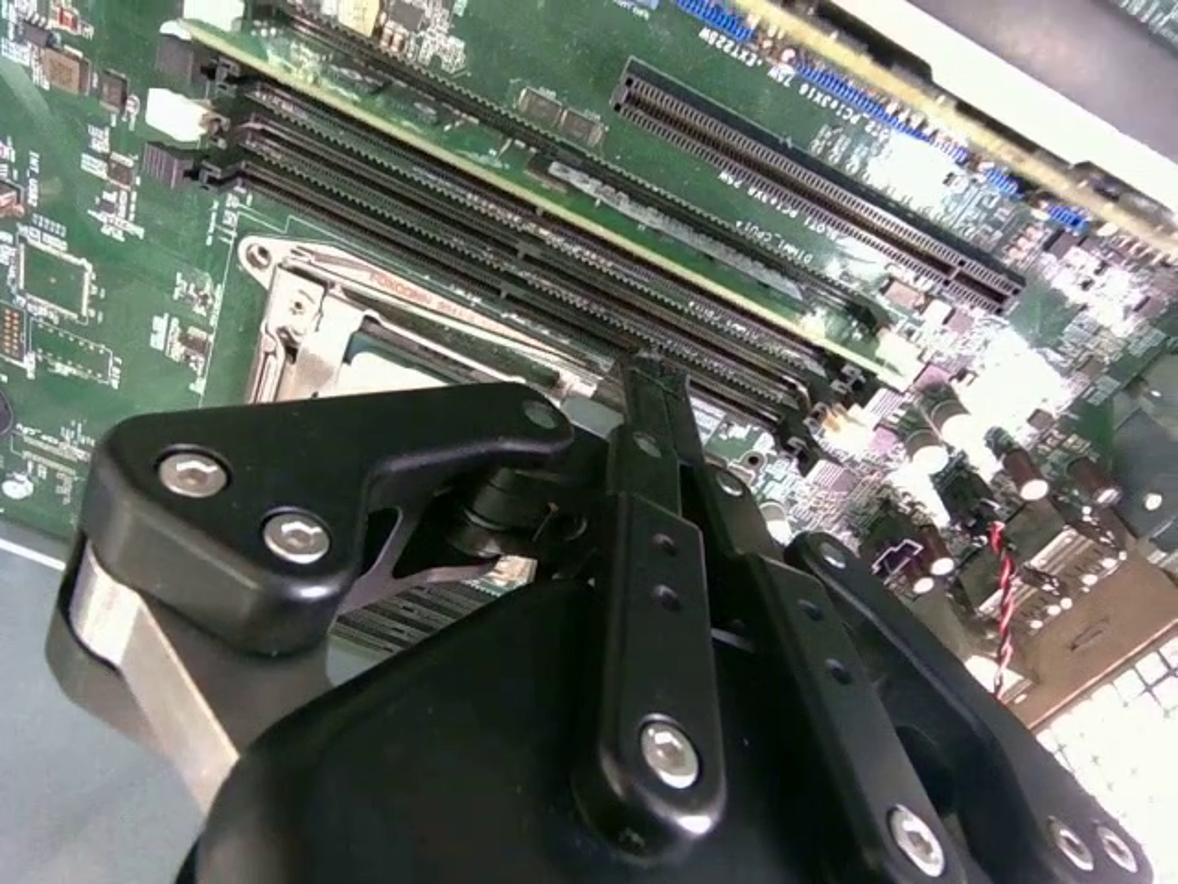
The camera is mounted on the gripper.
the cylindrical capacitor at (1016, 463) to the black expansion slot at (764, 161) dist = 98 mm
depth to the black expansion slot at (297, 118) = 146 mm
